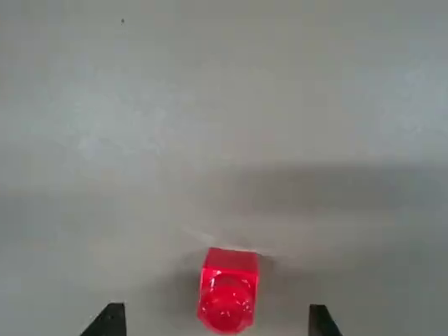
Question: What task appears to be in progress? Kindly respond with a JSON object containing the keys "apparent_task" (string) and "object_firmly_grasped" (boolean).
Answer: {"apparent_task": "A gripper with open fingers appears to be positioned to pick up or release a small red object on a plain surface.", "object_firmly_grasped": false}

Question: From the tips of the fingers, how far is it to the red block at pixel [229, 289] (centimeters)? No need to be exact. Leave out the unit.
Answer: 1

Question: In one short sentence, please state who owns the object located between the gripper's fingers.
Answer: The photograph does not reveal who owns the object.

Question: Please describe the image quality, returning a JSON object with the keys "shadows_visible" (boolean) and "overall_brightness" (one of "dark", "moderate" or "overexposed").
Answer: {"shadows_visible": true, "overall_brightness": "moderate"}

